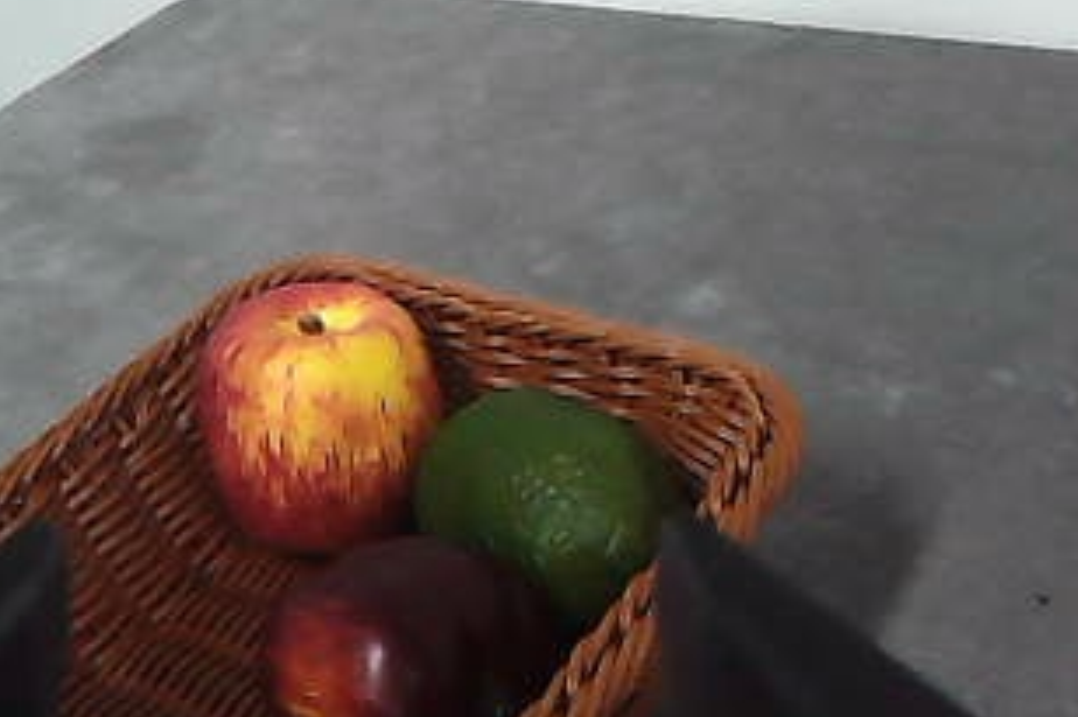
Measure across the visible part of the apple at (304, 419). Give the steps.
Actual size ≈ 6.7 cm
Endpoints: (203, 445), (438, 386)
Size in pixels = sqrt((438 - 203)^2 + (445 - 386)^2) = 242 px
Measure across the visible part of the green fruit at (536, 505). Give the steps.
Actual size ≈ 4.7 cm
Endpoints: (499, 559), (603, 410)
Size in pixels = sqrt((603 - 499)^2 + (559 - 410)^2) = 182 px
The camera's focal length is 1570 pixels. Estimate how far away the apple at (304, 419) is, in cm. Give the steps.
Distance from the camera = focal length * actual size / size in pixels = 1570 * 6.7 / 242 = 43.5 cm
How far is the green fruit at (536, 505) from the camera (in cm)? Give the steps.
Distance from the camera = focal length * actual size / size in pixels = 1570 * 4.7 / 182 = 40.5 cm
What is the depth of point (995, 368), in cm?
47.6
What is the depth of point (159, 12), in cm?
91.1
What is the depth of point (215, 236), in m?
0.662
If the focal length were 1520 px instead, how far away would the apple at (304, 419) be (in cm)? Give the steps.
Distance from the camera = focal length * actual size / size in pixels = 1520 * 6.7 / 242 = 42.1 cm
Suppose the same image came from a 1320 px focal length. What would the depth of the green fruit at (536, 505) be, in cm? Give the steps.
Distance from the camera = focal length * actual size / size in pixels = 1320 * 4.7 / 182 = 34.1 cm
